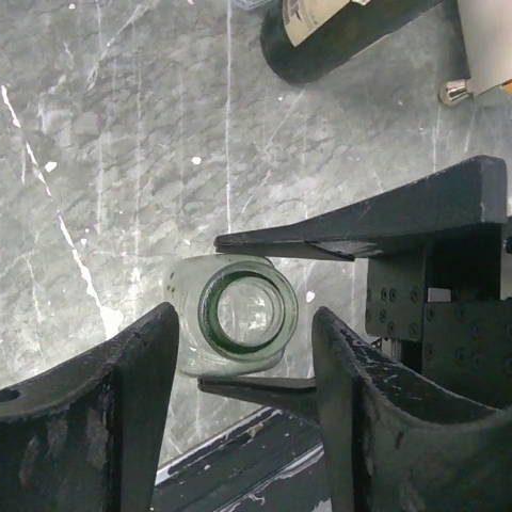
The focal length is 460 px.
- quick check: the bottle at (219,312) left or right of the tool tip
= left
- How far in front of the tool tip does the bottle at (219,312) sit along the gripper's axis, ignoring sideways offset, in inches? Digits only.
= 0.7
